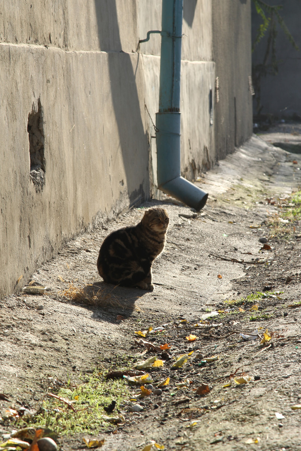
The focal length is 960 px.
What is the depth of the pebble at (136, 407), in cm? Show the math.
Edges: (129, 408), (143, 407)
Physical span ≈ 8.6 cm
Apparent span = √((143 − 129)² + (408 − 407)²) = 14 px
Depth = focal length × physical span ÷ apparent span = 960 × 8.6 ÷ 14 = 589.7 cm
